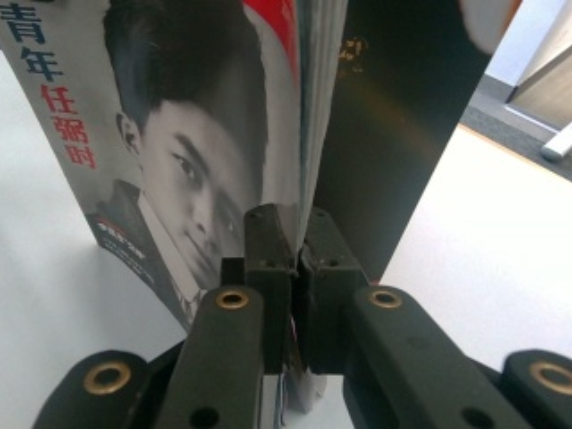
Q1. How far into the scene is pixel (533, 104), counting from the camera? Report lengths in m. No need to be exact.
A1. ~1.74 m

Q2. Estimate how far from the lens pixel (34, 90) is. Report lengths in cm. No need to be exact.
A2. ~18 cm

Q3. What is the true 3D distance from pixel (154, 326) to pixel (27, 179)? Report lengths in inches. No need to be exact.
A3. ~8 in

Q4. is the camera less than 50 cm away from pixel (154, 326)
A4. Yes

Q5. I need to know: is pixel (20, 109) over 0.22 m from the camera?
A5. Yes

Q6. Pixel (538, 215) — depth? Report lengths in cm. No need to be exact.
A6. ~37 cm

